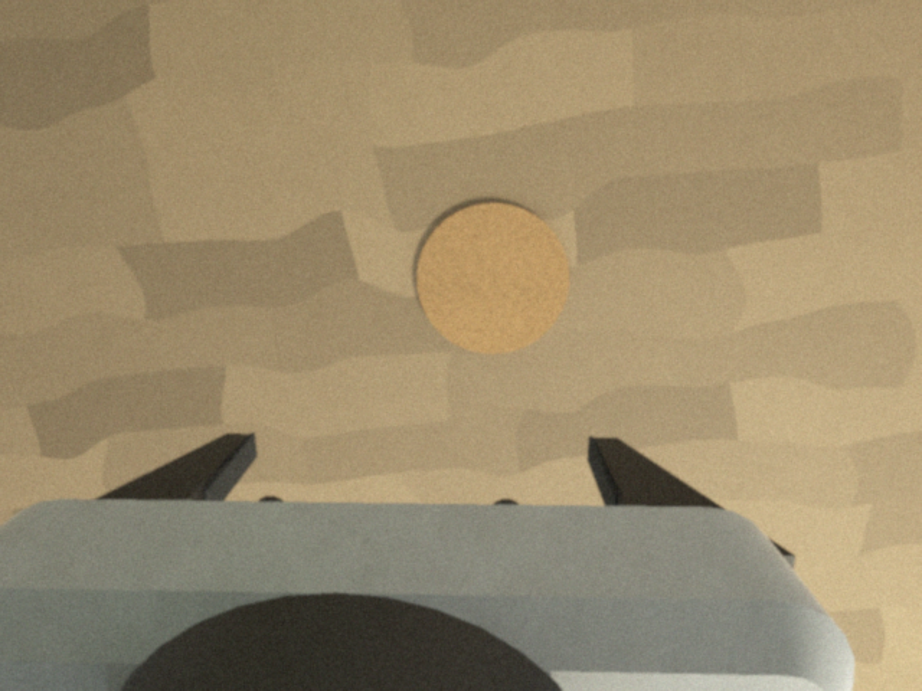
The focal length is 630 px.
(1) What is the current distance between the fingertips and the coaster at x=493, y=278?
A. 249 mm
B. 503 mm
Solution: A. 249 mm
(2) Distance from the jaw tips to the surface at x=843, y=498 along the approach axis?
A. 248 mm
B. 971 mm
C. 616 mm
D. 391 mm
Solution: A. 248 mm
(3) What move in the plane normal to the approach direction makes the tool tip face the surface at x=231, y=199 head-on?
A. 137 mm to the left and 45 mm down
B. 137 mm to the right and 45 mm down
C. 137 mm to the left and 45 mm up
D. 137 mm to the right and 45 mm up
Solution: C. 137 mm to the left and 45 mm up
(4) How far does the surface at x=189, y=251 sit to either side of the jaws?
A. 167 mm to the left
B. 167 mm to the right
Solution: A. 167 mm to the left
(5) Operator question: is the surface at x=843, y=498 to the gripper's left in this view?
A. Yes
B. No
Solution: B. No
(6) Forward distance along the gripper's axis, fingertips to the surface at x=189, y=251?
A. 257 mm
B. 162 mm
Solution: A. 257 mm
